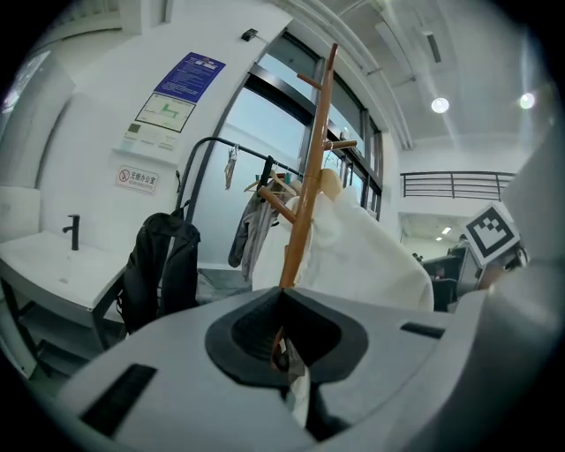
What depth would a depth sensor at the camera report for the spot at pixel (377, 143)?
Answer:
Looks like 115.0 inches.
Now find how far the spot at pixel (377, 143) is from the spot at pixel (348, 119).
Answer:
Straight line: 65.6 inches.
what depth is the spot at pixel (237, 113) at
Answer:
39.1 inches or so.
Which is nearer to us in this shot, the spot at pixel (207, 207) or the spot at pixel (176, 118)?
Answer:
Pretty sure it's the spot at pixel (176, 118).
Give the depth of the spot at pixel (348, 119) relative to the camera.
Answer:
That's 80.0 inches.
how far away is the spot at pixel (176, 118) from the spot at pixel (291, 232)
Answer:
Looks like 34.1 inches.
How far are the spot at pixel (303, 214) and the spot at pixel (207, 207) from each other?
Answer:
Looks like 36.7 inches.
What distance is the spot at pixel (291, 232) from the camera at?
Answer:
9.9 inches from the camera.
